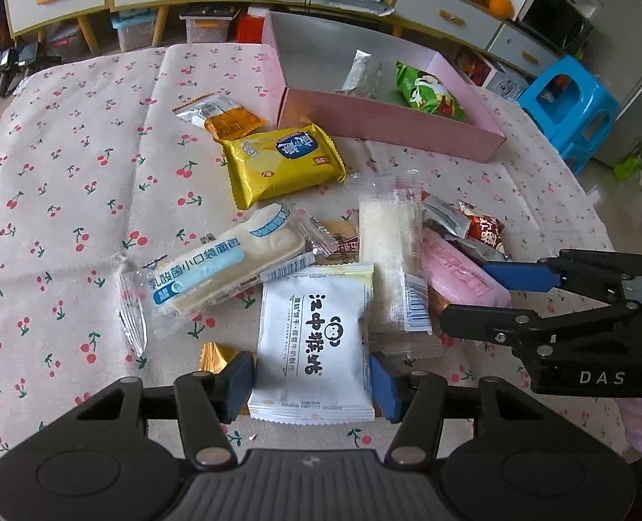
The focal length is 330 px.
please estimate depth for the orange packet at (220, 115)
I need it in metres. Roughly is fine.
0.24 m
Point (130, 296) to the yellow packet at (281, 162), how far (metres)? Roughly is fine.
0.13 m
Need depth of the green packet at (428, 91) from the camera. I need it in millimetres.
307 mm
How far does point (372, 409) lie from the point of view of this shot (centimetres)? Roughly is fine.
13 cm
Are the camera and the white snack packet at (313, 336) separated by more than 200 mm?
Nope
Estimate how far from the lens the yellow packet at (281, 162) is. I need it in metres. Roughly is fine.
0.22 m
